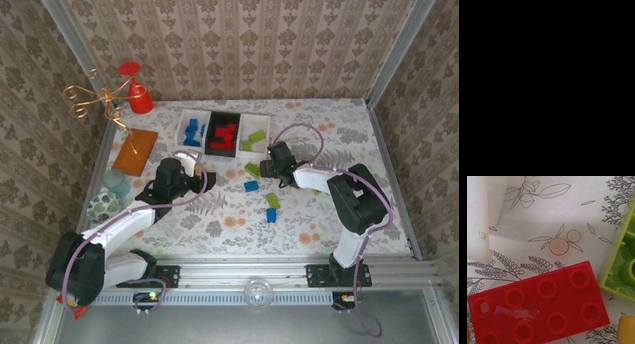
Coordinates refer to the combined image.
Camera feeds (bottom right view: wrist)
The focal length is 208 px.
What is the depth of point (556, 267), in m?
0.12
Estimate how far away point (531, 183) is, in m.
0.14
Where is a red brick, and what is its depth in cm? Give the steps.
Pixel: (542, 307)
Edge pixels: (474, 329), (600, 292)
Apparent span = sqrt((600 - 474)^2 + (329 - 292)^2) = 131 px
True span: about 5.5 cm
Depth = focal length * true span / apparent span = 208 * 5.5 / 131 = 8.7 cm
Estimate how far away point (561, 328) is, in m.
0.09
